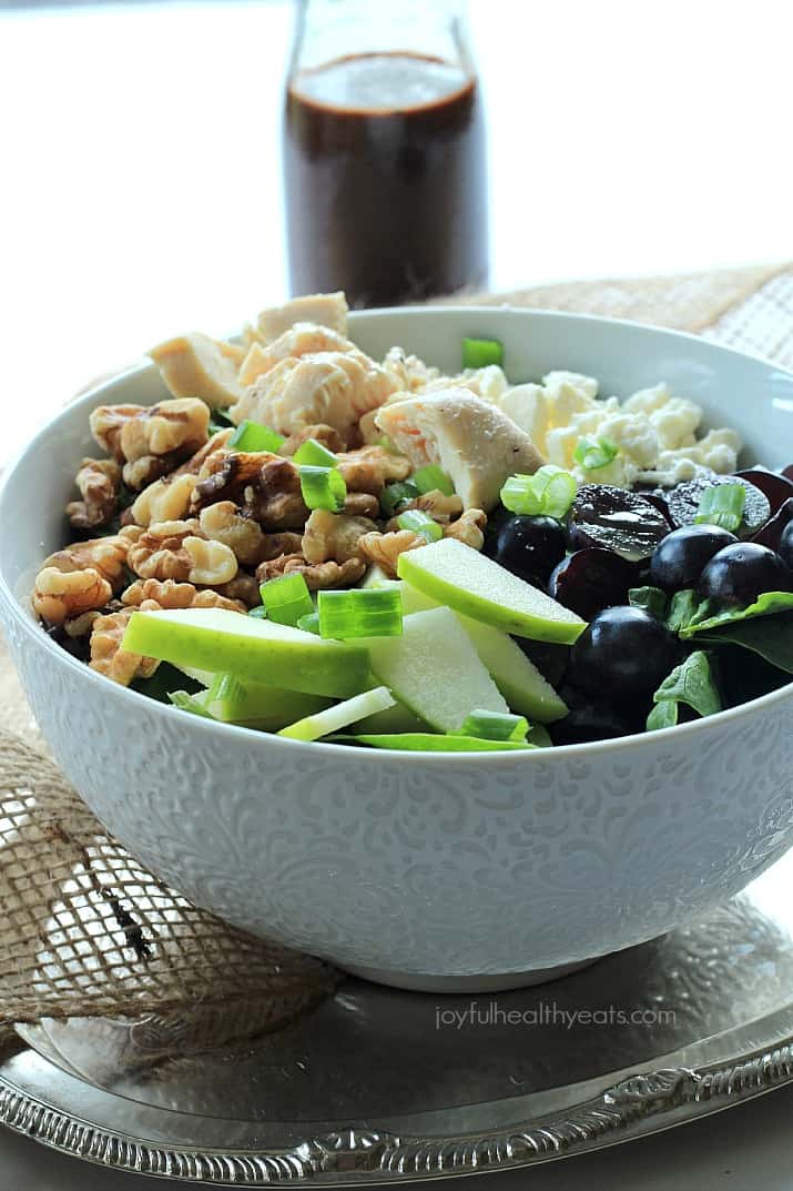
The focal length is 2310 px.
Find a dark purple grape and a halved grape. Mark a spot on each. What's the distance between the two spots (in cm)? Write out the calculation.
Dark purple grape: pixel (623, 654), depth ~ 45.7 cm
Halved grape: pixel (616, 522), depth ~ 50.2 cm
Difference in the image plane ~ 2.8 cm
Depth difference = 50.2 - 45.7 = 4.5 cm
Total distance = sqrt(difference in the image plane**2 + depth difference**2) = sqrt(2.8**2 + 4.5**2) = 5.3 cm
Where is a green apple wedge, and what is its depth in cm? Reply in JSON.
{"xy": [248, 650], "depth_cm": 45.2}
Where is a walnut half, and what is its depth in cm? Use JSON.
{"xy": [176, 596], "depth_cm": 48.9}
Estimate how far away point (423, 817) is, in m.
0.427
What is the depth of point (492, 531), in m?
0.512
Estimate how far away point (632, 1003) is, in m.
0.487
